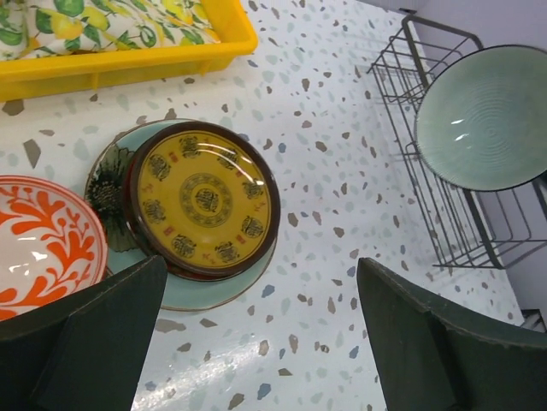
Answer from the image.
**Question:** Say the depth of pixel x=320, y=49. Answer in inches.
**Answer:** 21.7

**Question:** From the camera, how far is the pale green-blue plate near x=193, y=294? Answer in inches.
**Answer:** 12.3

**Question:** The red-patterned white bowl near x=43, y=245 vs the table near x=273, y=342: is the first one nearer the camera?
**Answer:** yes

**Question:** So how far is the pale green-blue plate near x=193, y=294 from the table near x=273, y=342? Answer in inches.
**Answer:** 4.5

